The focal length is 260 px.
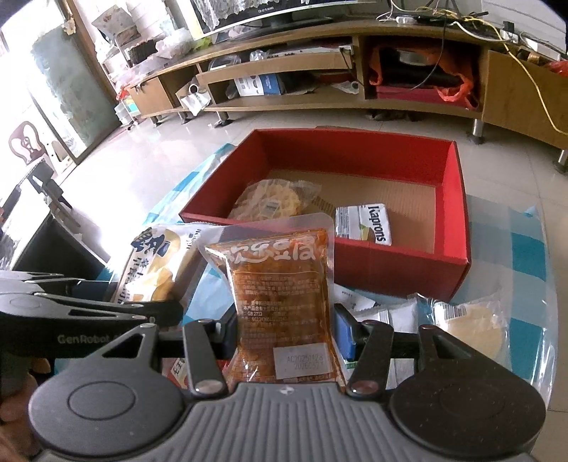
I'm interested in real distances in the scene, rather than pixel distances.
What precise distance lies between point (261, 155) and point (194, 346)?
1.152 ft

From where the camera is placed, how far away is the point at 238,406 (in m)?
0.049

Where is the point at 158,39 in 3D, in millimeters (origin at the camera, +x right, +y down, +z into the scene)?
(-808, -1313, 1141)

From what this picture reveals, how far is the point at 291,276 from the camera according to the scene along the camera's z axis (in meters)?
0.139

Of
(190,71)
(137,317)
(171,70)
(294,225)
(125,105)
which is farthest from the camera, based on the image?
(125,105)

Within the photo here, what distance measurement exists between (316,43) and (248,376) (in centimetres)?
94.8

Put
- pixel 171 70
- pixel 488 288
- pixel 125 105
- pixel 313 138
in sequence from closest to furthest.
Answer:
pixel 488 288 < pixel 313 138 < pixel 171 70 < pixel 125 105

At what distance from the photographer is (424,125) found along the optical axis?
801mm

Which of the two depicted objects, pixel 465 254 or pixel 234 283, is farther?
pixel 465 254

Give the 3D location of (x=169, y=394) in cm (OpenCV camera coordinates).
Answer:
(-2.7, 3.4, 5.0)

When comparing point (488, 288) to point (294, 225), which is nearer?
point (294, 225)

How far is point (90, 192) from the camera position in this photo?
1.338 meters

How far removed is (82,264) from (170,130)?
1.350m

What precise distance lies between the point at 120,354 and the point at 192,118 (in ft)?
5.433

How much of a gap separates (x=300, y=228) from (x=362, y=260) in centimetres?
7.7

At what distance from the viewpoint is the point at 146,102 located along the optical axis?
1.345m

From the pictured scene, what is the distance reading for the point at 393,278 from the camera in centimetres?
21.0

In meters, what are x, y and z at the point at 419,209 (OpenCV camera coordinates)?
(0.160, -0.045, 0.288)

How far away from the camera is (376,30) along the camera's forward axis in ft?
1.782

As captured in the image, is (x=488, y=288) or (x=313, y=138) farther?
(x=313, y=138)

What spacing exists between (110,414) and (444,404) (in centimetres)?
7.3

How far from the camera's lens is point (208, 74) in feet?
3.004

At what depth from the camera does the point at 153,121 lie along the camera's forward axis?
1.557 m
